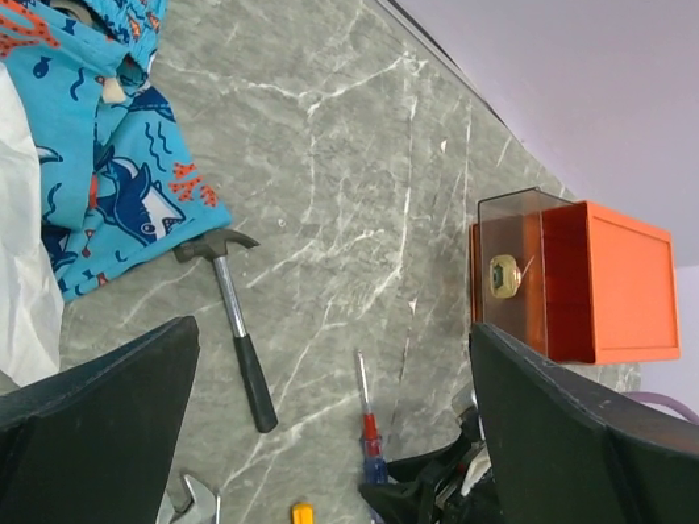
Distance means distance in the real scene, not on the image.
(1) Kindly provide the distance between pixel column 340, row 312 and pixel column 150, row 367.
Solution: 37.1 cm
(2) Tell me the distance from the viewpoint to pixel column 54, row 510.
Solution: 7.9 cm
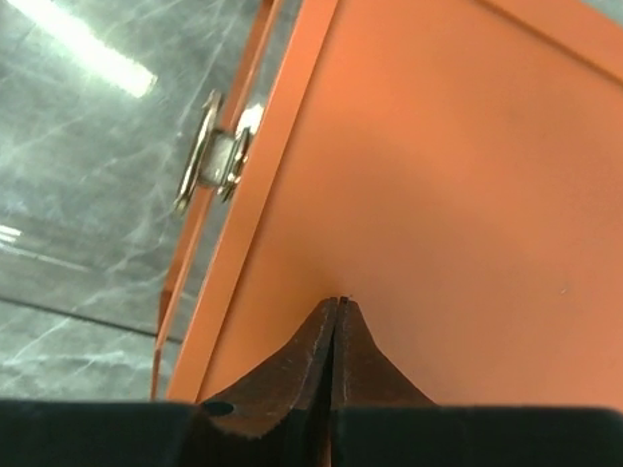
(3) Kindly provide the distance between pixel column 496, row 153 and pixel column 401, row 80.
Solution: 3.7 cm
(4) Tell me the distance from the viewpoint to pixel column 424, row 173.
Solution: 14.8 cm
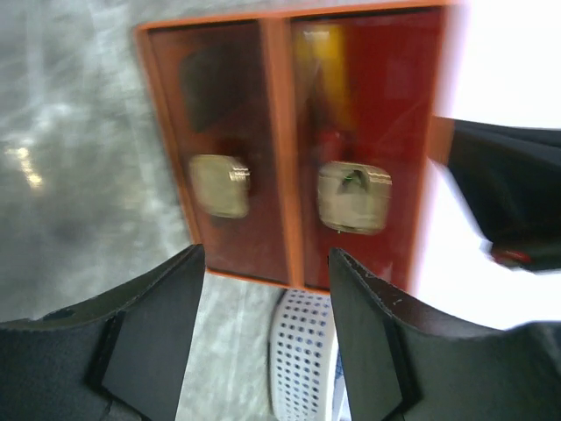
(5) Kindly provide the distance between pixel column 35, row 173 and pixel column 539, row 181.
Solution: 24.0 cm
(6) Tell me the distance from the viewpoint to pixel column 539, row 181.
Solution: 18.2 cm
